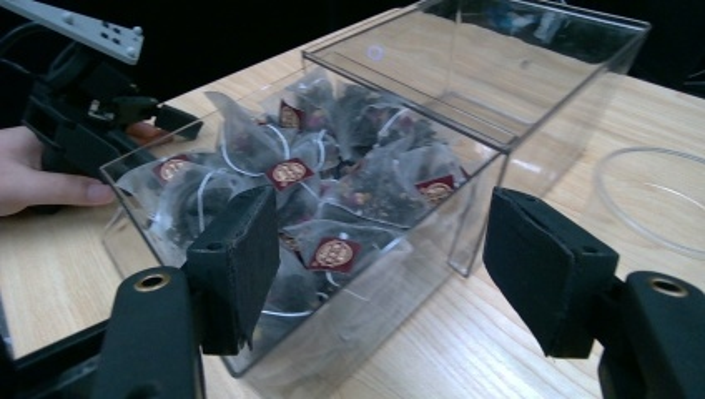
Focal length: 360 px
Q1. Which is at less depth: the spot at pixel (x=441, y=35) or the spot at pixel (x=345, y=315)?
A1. The spot at pixel (x=345, y=315).

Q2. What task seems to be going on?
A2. Someone seems to be using grippers to handle a clear container or take something out of it.

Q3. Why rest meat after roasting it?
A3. To help it keep its juices

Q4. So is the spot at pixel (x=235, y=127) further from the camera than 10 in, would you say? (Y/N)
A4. N.

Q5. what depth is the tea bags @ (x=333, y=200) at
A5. 7.0 in.

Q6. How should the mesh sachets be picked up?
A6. Gently, by the tag or string

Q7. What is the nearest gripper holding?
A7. Its jaws are open and it doesn't seem to be holding anything.

